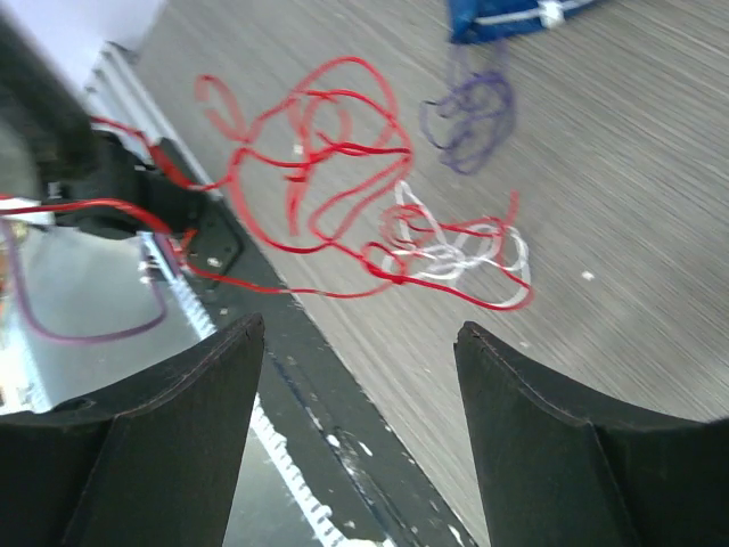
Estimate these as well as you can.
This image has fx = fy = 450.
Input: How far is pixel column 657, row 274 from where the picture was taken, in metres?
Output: Maybe 0.269 metres.
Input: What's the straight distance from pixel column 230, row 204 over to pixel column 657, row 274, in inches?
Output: 15.3 inches
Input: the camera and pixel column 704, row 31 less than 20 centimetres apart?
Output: no
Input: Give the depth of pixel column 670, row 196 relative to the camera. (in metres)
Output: Around 0.267 metres.
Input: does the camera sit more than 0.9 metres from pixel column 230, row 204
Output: no
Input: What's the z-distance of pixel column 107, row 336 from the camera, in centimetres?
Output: About 58.8 centimetres.
